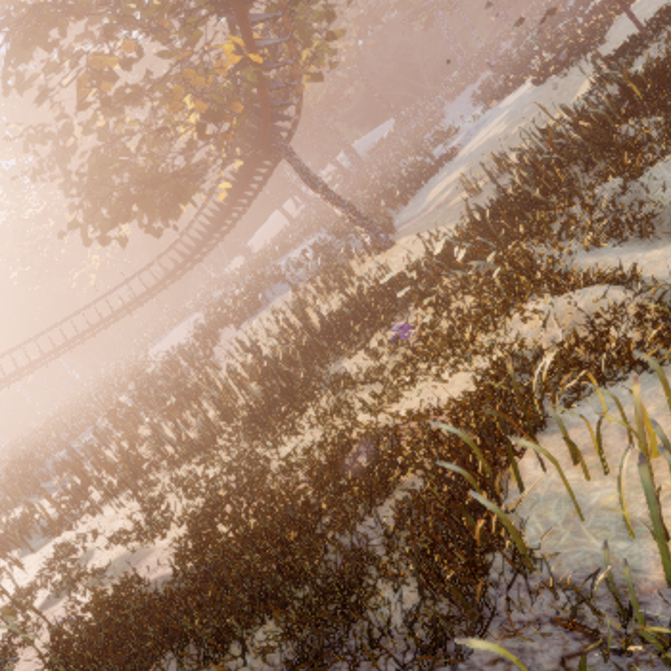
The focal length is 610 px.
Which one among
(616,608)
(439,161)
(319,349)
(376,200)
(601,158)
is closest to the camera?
(616,608)

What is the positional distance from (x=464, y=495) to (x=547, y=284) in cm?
642

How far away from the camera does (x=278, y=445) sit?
14.2m

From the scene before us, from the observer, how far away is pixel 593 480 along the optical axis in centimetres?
731

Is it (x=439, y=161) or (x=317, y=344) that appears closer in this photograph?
(x=317, y=344)

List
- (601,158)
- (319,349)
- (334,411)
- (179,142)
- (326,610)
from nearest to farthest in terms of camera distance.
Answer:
1. (326,610)
2. (334,411)
3. (601,158)
4. (319,349)
5. (179,142)

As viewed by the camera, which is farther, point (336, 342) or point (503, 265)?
point (336, 342)

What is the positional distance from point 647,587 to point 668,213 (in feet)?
32.2

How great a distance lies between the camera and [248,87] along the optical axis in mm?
22264

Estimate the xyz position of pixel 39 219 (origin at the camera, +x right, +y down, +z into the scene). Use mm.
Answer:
(-25169, -9793, 49755)

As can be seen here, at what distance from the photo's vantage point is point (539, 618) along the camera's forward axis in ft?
18.2

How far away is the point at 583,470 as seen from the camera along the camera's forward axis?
7.32m

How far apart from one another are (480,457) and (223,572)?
416 cm

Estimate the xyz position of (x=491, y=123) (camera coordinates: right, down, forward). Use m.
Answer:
(8.18, -11.44, 37.60)

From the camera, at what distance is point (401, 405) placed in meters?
12.6

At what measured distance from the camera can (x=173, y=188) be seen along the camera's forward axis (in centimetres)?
2413

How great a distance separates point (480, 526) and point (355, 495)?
2.67m

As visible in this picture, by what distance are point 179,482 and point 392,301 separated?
8760 millimetres

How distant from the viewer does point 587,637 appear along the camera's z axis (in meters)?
5.12

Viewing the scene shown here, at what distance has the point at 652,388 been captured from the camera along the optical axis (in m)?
9.02

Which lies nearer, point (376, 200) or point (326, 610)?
point (326, 610)

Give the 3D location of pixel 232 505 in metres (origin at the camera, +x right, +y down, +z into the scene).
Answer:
(-2.09, 3.44, 11.89)

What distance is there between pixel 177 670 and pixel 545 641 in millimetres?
4905
